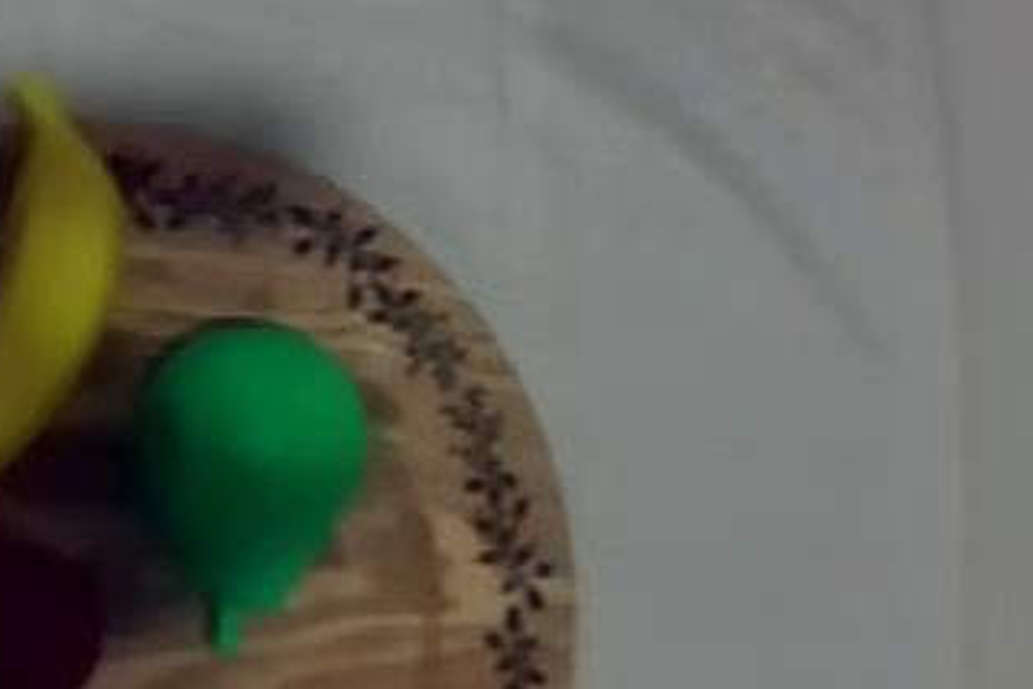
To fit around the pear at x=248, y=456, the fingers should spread 7 centimeters.
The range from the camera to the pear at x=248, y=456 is 34 centimeters.
